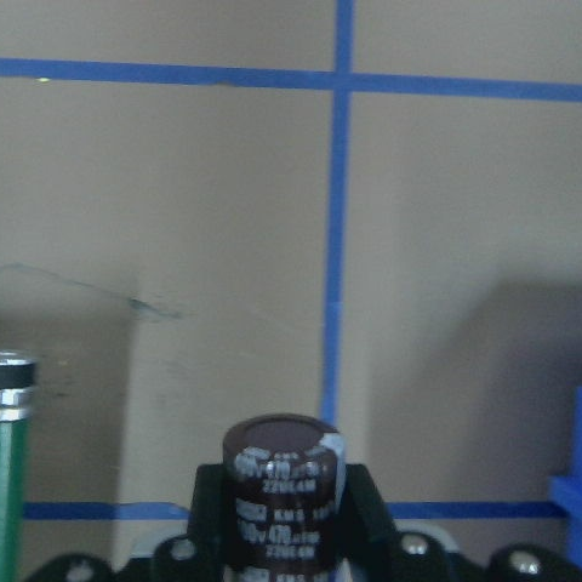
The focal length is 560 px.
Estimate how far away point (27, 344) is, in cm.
29.8
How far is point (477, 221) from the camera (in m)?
0.307
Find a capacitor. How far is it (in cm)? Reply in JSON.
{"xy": [283, 460], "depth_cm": 12.4}
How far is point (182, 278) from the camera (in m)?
0.301
